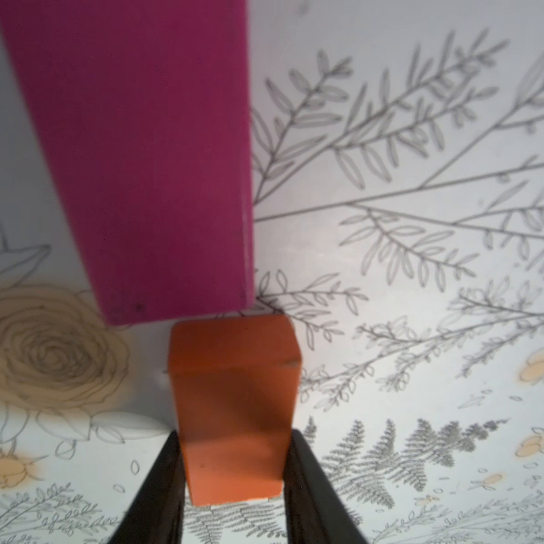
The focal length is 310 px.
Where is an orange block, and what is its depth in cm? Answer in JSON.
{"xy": [233, 359], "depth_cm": 6.9}
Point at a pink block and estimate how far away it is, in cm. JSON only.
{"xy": [170, 236], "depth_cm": 5.0}
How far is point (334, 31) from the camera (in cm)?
4.9
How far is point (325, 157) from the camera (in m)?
0.059
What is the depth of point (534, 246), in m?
0.076
